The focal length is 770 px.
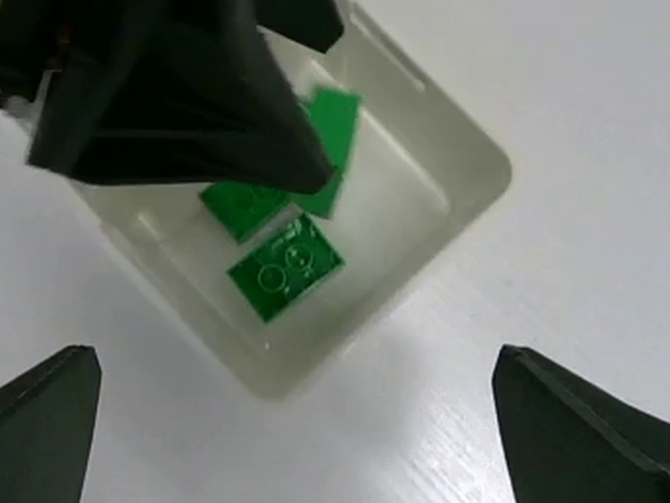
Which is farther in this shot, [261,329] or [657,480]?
[261,329]

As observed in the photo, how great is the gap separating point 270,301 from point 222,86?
18.7cm

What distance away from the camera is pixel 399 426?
371 mm

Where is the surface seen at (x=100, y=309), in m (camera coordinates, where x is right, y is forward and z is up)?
(-0.118, 0.380, -0.029)

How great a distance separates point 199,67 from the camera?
0.579ft

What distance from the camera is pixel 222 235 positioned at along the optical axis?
38.2 centimetres

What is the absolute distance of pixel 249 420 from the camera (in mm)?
371

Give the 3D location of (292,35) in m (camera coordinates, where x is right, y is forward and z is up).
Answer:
(-0.014, 0.253, 0.072)

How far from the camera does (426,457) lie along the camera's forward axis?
369 mm

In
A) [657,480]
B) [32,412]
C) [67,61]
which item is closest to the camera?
[657,480]

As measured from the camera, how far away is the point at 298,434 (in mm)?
370

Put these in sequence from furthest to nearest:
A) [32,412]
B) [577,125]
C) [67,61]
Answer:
[577,125]
[67,61]
[32,412]

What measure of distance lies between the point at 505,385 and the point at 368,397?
235mm

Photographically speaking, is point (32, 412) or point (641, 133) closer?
point (32, 412)

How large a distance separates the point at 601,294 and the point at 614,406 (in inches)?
11.19

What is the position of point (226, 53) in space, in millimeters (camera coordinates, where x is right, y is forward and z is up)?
(-24, 165, 43)

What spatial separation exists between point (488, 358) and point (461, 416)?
0.031 meters

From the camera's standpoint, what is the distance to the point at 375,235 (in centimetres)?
38.2

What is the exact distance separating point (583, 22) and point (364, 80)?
0.416ft

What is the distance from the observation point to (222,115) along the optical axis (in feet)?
0.636

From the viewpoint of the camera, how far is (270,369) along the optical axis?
37.2cm

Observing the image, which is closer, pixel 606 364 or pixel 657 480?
pixel 657 480

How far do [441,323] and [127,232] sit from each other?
159mm
